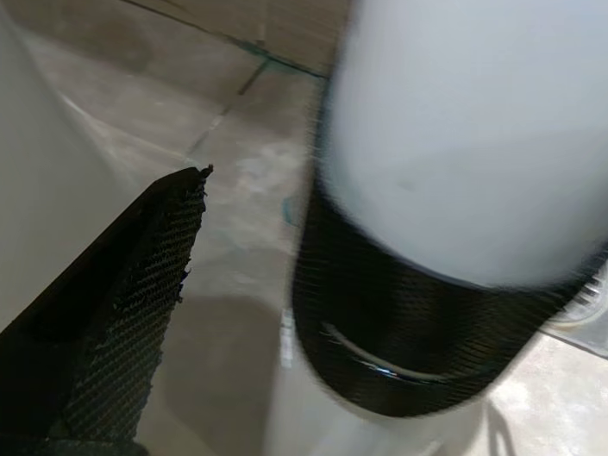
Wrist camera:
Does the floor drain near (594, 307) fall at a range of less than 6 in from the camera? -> No.
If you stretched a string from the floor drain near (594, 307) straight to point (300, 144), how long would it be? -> 8.2 in.
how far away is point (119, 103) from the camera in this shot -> 14.7 in.
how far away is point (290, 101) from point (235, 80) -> 1.7 in.
